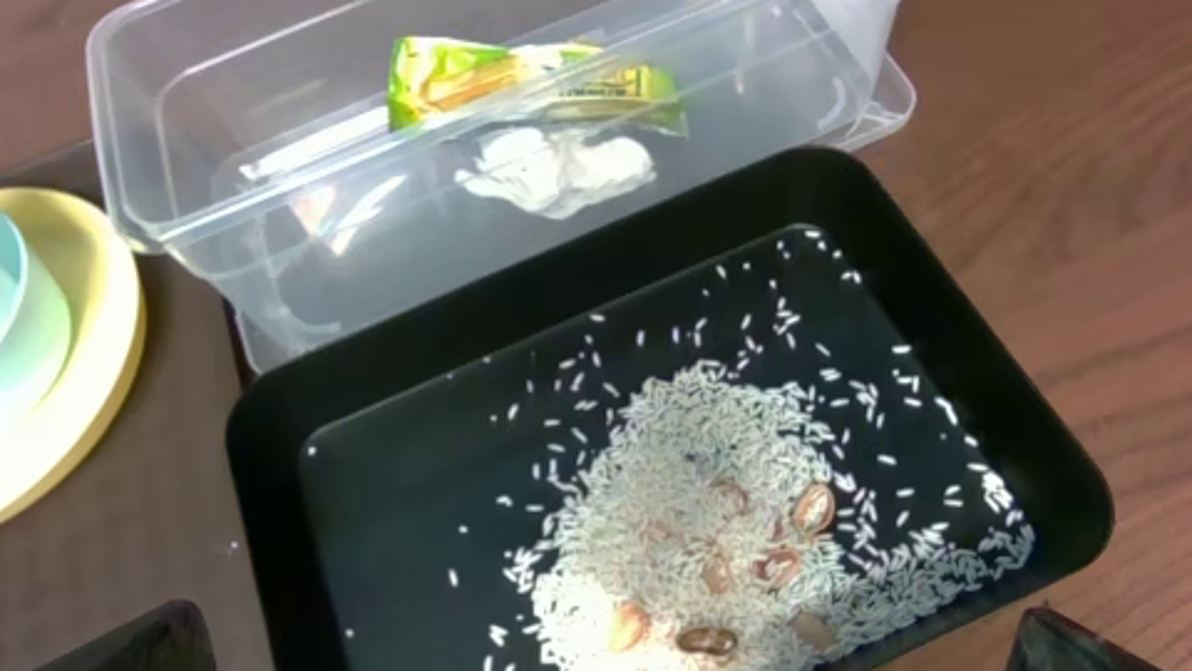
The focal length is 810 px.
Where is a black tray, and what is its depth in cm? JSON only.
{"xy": [371, 456], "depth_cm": 32.8}
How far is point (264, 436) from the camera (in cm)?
31.7
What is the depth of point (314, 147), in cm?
38.7
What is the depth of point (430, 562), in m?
0.306
